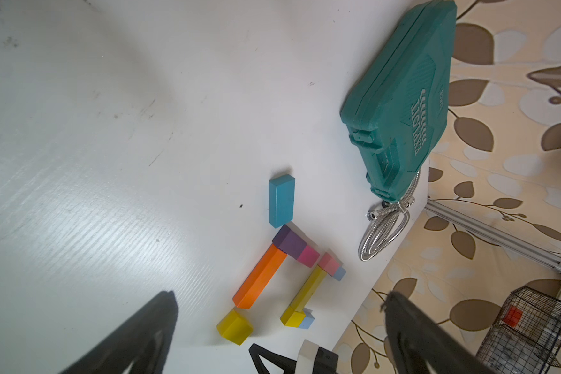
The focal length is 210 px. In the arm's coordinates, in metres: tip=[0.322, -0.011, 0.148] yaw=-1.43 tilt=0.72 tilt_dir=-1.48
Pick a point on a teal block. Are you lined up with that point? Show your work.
Teal block: at (282, 184)
Going straight down, the gripper lands at: (177, 184)
Error right in the image ≈ 0.106 m
Error up in the image ≈ -0.032 m
Image right, in the arm's axes = (cos(yaw), sin(yaw)) = (cos(-1.43), sin(-1.43)) = (0.140, -0.990)
Image up, in the arm's axes = (-sin(yaw), cos(yaw)) = (0.990, 0.140)
Move = error right * image right + error up * image up = 0.106 * (0.140, -0.990) + (-0.032) * (0.990, 0.140) = (-0.017, -0.109) m
Target = tip + move = (0.322, -0.011) + (-0.017, -0.109) = (0.305, -0.120) m
Length of the move = sqrt((-0.017)^2 + (-0.109)^2) = 0.110 m
Lined up (within 0.02 m)? 0.110 >= 0.02, so no
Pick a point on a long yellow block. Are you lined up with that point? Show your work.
Long yellow block: at (318, 273)
Going straight down, the gripper lands at: (177, 184)
Error right in the image ≈ 0.199 m
Error up in the image ≈ -0.251 m
Image right, in the arm's axes = (cos(yaw), sin(yaw)) = (cos(-1.43), sin(-1.43)) = (0.140, -0.990)
Image up, in the arm's axes = (-sin(yaw), cos(yaw)) = (0.990, 0.140)
Move = error right * image right + error up * image up = 0.199 * (0.140, -0.990) + (-0.251) * (0.990, 0.140) = (-0.221, -0.232) m
Target = tip + move = (0.322, -0.011) + (-0.221, -0.232) = (0.101, -0.243) m
Length of the move = sqrt((-0.221)^2 + (-0.232)^2) = 0.320 m
Lined up (within 0.02 m)? 0.320 >= 0.02, so no
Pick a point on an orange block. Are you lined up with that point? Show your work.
Orange block: at (248, 293)
Going straight down, the gripper lands at: (177, 184)
Error right in the image ≈ 0.049 m
Error up in the image ≈ -0.170 m
Image right, in the arm's axes = (cos(yaw), sin(yaw)) = (cos(-1.43), sin(-1.43)) = (0.140, -0.990)
Image up, in the arm's axes = (-sin(yaw), cos(yaw)) = (0.990, 0.140)
Move = error right * image right + error up * image up = 0.049 * (0.140, -0.990) + (-0.170) * (0.990, 0.140) = (-0.161, -0.072) m
Target = tip + move = (0.322, -0.011) + (-0.161, -0.072) = (0.161, -0.083) m
Length of the move = sqrt((-0.161)^2 + (-0.072)^2) = 0.176 m
Lined up (within 0.02 m)? 0.176 >= 0.02, so no
